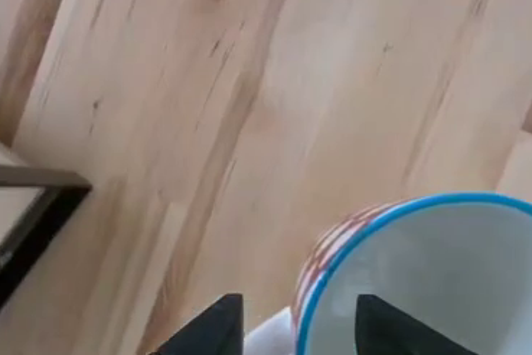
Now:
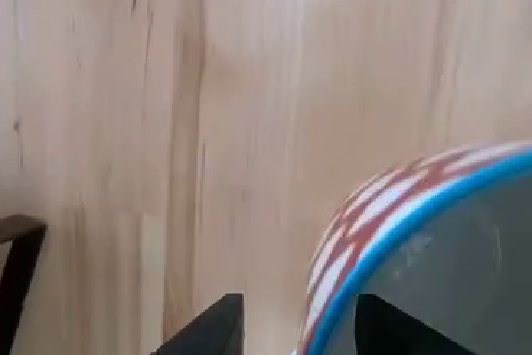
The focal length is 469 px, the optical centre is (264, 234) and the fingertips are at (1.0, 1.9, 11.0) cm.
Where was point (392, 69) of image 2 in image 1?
[383, 145]
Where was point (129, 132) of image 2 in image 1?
[181, 136]
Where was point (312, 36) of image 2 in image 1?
[334, 108]
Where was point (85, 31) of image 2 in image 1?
[173, 54]
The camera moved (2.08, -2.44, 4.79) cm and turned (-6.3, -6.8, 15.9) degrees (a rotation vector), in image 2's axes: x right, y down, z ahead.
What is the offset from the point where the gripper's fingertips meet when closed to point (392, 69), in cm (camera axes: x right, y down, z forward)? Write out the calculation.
Match in image 1: (383, 145)
Lens distortion: small, but the point shifts too little to triangulate reliably
Depth: about 15.6 cm
Right of the camera = (x - centre x) * depth / focal length = (392 - 264) * 15.6 / 469 = 4.3 cm
Down from the camera = (y - centre y) * depth / focal length = (69 - 234) * 15.6 / 469 = -5.5 cm
Offset = (right, down, depth) - fingertips = (4.3, -5.5, 15.6) - (1.0, 1.9, 11.0) = (3.3, -7.4, 4.6) cm
Between the fingers? no
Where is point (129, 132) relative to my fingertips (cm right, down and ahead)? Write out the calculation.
Match in image 1: (181, 136)
Lens distortion: small
With the camera's turn undone = (181, 136) rotated by (6.3, 6.8, -15.9) degrees = (204, 103)
Parallax in x = 204 - 129 = 75 px
Pixels from centre = 204 - 264 = -60 px
Depth = (focal length * move right - pixels from centre * move ahead) / parallax = (469 * 2.08 - (-60) * 4.79) / 75 = (975.52 - (-287.4)) / 75 = 1262.92 / 75 = 16.8 cm
Right of the camera = (x - centre x) * depth / focal length = (129 - 264) * 16.8 / 469 = -4.8 cm
Down from the camera = (y - centre y) * depth / focal length = (132 - 234) * 16.8 / 469 = -3.7 cm
Offset = (right, down, depth) - fingertips = (-4.8, -3.7, 16.8) - (1.0, 1.9, 11.0) = (-5.8, -5.6, 5.8) cm
Between the fingers? no
